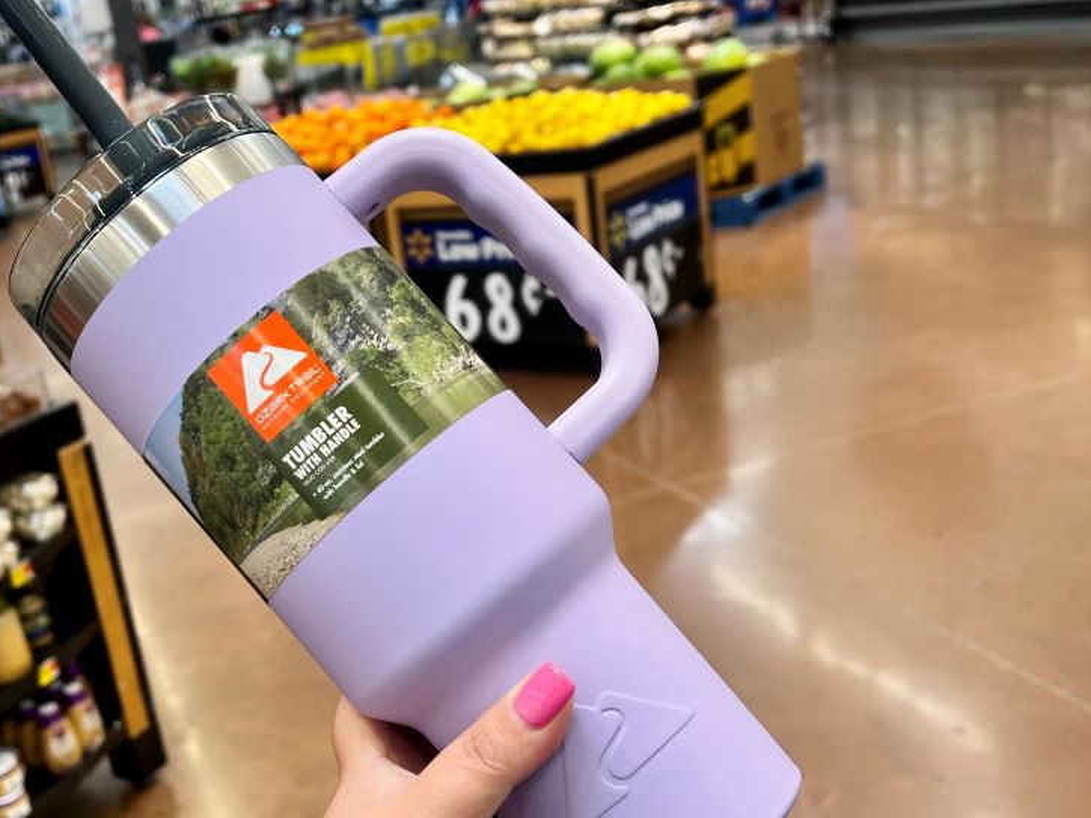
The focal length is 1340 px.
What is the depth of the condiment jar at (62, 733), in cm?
260.0
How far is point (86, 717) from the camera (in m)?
2.658
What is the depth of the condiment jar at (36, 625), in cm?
255.7
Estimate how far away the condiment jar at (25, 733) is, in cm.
261.7
